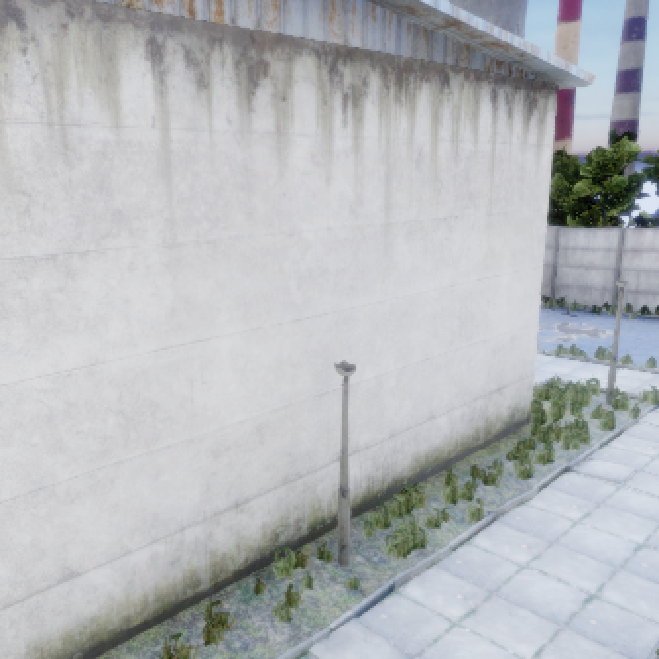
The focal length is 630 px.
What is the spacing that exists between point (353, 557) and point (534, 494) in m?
4.26

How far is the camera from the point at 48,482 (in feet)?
22.8

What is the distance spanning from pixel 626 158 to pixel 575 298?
695 centimetres

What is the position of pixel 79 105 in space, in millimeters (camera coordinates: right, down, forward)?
(-2779, -2487, 6670)

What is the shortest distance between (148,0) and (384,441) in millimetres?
8346

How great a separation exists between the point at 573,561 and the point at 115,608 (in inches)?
283

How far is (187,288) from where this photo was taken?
8147 millimetres

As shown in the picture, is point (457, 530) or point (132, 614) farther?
point (457, 530)

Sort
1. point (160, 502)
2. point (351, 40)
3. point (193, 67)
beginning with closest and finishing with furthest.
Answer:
point (193, 67), point (160, 502), point (351, 40)

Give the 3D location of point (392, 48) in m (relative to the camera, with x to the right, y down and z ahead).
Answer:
(0.94, -4.56, 10.66)

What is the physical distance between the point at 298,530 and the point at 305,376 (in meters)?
2.66

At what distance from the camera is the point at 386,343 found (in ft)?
38.5

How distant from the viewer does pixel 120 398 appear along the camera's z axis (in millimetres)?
7580

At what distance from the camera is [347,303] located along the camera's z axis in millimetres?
10717

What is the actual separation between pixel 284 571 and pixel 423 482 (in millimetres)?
4420

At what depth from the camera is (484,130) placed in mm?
13190

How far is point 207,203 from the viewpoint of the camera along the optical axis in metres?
8.21

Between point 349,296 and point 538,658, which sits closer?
point 538,658

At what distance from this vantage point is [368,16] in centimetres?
1011

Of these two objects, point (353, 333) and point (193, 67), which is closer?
point (193, 67)

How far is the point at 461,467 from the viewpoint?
1416 cm

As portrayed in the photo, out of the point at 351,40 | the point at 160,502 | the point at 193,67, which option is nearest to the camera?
the point at 193,67

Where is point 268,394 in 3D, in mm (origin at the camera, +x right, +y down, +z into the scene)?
(-976, 1001, 9594)
